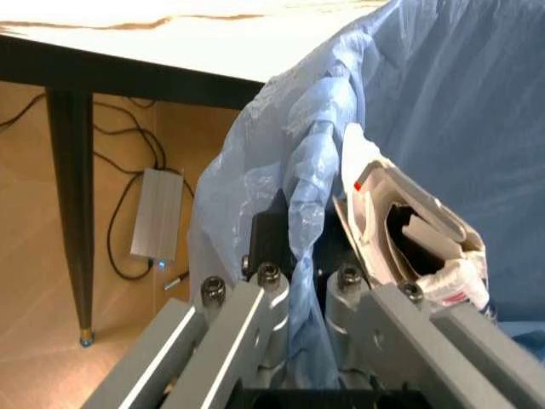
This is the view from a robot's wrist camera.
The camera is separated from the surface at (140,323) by 0.800 m.
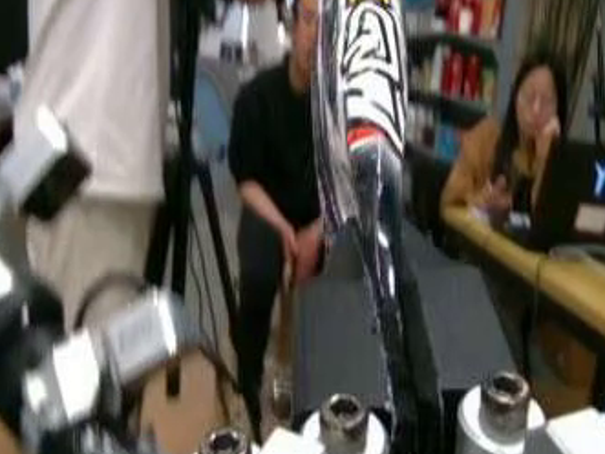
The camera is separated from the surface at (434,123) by 3.183 m.
